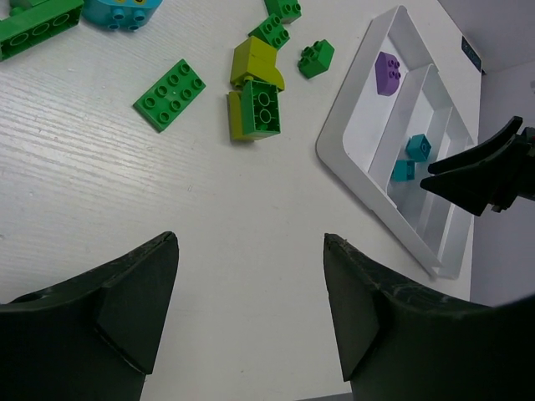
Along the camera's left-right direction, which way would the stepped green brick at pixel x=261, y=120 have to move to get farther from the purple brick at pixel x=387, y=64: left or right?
left

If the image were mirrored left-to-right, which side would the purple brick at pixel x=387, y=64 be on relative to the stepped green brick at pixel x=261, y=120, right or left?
left

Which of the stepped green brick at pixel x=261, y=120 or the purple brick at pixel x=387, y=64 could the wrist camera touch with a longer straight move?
the purple brick

